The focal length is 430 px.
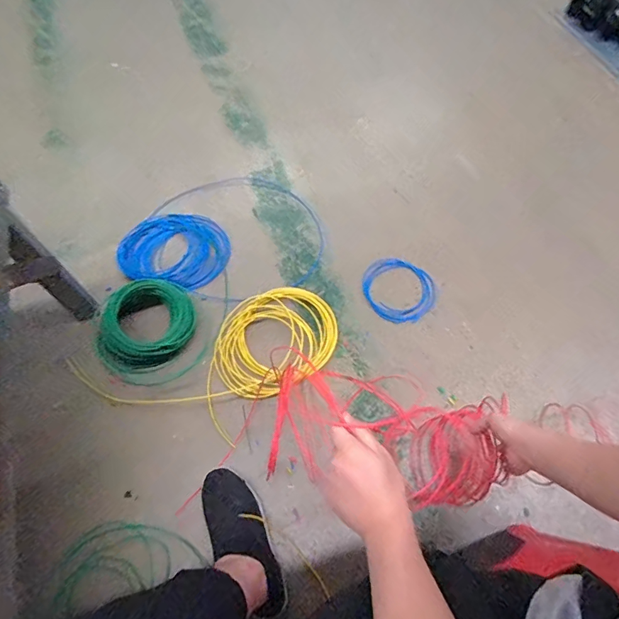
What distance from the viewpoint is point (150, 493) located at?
0.867 m

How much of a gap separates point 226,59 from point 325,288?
1067 mm

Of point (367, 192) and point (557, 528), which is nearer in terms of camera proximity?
point (557, 528)

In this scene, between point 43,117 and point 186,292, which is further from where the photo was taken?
point 43,117

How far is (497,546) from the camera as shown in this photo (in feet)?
2.329

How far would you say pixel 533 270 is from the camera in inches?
53.14

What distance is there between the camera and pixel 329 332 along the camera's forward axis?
1016mm

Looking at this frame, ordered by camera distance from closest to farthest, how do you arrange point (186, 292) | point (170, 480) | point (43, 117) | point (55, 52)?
point (170, 480), point (186, 292), point (43, 117), point (55, 52)

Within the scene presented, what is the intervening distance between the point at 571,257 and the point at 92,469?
1427mm

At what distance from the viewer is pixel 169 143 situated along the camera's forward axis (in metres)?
1.516

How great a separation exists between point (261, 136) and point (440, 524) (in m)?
1.202

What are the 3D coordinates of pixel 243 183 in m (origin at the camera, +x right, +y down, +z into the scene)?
(-0.199, -0.382, 1.288)

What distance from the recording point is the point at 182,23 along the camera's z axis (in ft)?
6.235

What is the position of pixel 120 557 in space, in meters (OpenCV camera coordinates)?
(-0.351, 0.461, 0.790)

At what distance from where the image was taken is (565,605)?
1.297 ft

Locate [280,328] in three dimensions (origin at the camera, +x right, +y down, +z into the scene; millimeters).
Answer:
(-68, 45, 992)

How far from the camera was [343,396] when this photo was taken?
0.942 m

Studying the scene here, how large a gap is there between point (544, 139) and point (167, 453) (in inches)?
65.61

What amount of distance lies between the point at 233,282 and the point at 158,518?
0.564 m

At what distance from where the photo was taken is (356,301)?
1049 millimetres

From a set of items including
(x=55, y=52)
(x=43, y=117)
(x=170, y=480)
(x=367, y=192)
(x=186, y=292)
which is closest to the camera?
(x=170, y=480)

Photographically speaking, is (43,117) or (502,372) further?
(43,117)

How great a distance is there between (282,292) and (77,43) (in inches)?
57.60
